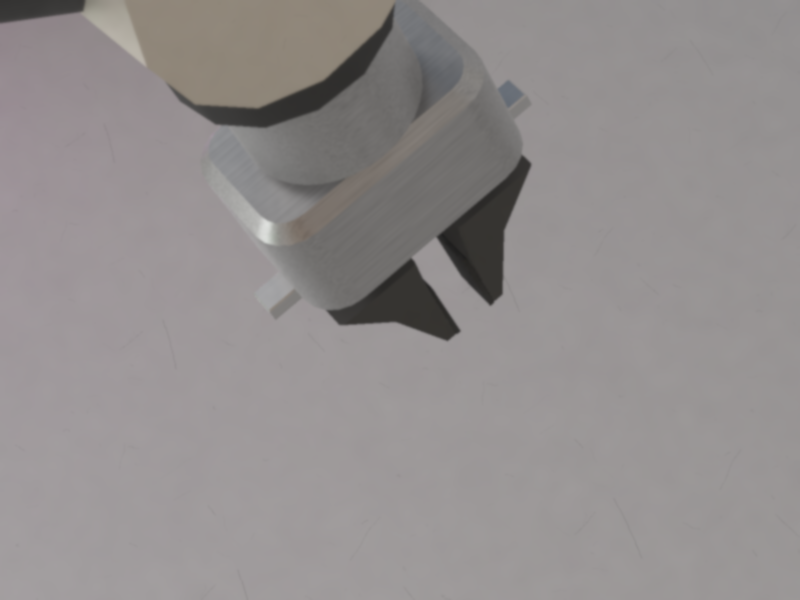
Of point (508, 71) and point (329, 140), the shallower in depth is point (329, 140).
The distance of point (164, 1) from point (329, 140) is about 0.11 m.
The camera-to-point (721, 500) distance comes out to 1.98 m.
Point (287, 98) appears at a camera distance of 0.57 m.
